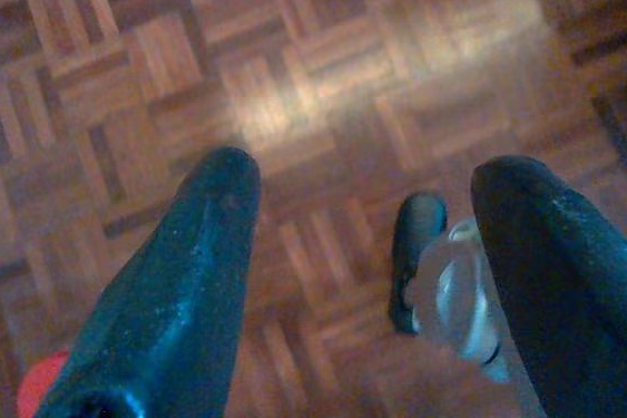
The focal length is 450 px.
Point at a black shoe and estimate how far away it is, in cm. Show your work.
Location: (420, 223)
Edge pixels: (399, 332), (427, 193)
Size in pixels = sqrt((427 - 399)^2 + (332 - 193)^2) = 142 px
Physical size: about 19.6 cm
Distance = focal length * physical size / size in pixels = 450 * 19.6 / 142 = 62.1 cm
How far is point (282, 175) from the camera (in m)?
0.686
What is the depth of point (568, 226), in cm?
6.9
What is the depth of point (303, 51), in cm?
70.0
